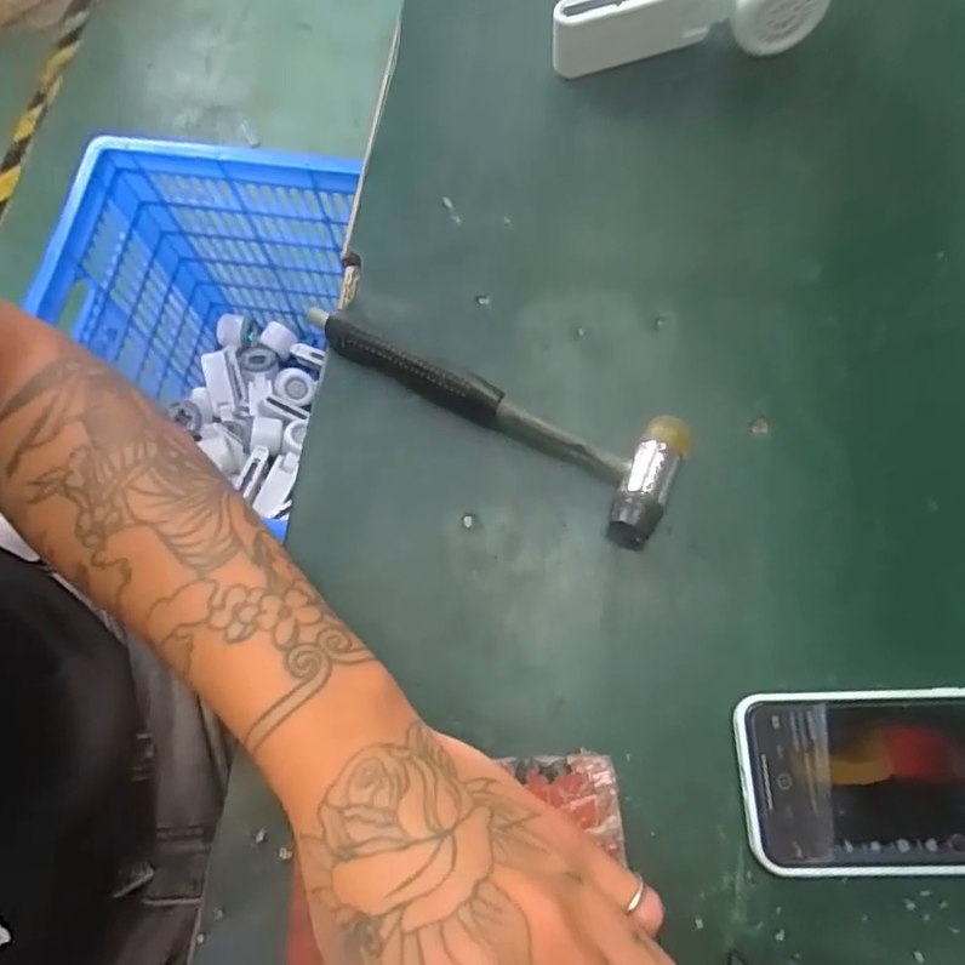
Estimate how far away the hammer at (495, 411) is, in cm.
36.2
